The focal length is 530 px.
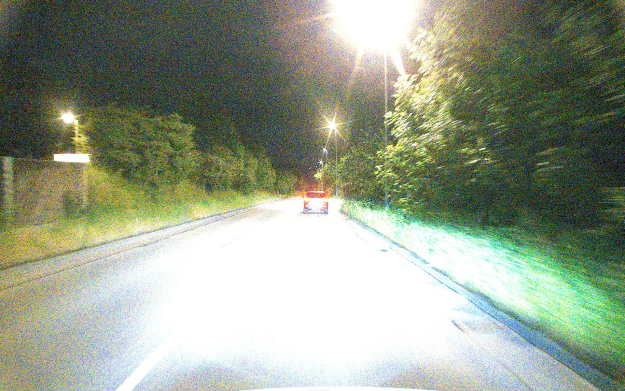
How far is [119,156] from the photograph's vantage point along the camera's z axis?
22.0 metres

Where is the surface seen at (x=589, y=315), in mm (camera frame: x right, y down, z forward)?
(2424, 1046, 4692)

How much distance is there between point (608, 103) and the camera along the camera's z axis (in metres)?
7.44

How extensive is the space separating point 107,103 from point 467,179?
1800 centimetres

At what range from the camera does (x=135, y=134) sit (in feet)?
78.4

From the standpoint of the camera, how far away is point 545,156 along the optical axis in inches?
288

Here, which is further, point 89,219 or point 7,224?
point 89,219

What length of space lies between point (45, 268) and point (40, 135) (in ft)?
137

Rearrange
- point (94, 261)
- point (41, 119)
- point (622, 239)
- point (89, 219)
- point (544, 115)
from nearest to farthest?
point (622, 239) < point (544, 115) < point (94, 261) < point (89, 219) < point (41, 119)

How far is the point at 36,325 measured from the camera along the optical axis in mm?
6096

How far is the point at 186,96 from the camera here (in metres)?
45.7

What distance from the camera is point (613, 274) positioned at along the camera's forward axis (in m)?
5.01

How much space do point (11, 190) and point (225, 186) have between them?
30510 mm

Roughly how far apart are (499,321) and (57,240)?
9.71m

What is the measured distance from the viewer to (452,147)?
10.8 meters

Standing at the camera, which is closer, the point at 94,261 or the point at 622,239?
the point at 622,239

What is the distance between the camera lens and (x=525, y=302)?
607 centimetres

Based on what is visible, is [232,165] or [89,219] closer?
[89,219]

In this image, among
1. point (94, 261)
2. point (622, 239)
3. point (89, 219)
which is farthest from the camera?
point (89, 219)

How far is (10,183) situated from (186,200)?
45.5 feet

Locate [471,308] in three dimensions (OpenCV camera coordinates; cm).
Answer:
(211, 152, 721)

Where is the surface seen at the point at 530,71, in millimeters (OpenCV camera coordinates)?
(3180, -1719, 7844)

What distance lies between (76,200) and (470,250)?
34.9ft
